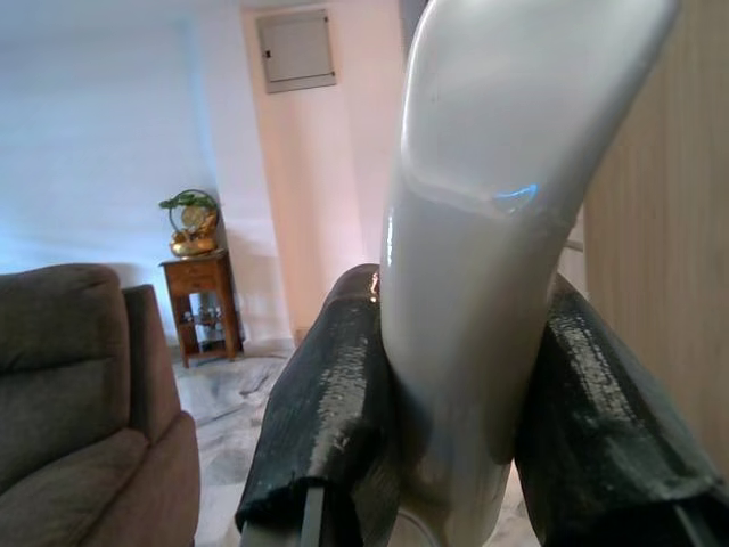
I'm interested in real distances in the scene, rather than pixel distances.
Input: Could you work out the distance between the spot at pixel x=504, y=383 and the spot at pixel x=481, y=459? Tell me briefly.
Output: My estimate is 0.6 inches.
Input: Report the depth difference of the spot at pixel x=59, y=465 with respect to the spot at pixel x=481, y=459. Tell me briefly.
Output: Something like 34.8 inches.
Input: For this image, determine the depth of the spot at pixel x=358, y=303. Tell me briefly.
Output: 2.6 inches or so.
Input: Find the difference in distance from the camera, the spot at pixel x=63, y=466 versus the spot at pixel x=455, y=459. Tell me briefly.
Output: About 34.6 inches.
